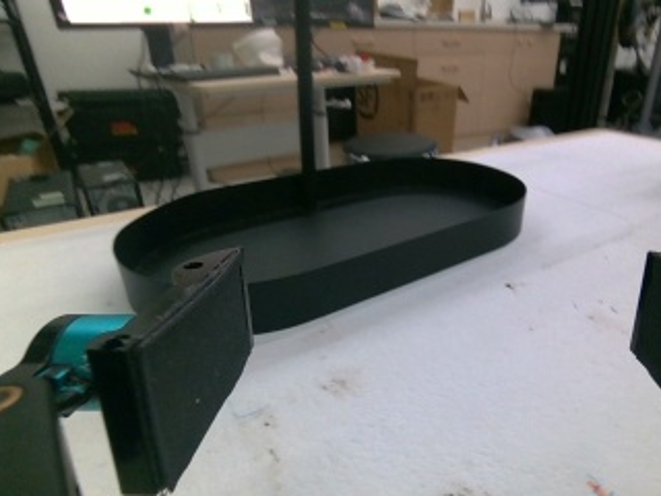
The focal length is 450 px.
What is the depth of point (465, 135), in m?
3.175
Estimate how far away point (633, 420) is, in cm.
18.1
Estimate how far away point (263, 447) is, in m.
0.169
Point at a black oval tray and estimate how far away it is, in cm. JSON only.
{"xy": [343, 232], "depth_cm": 34.6}
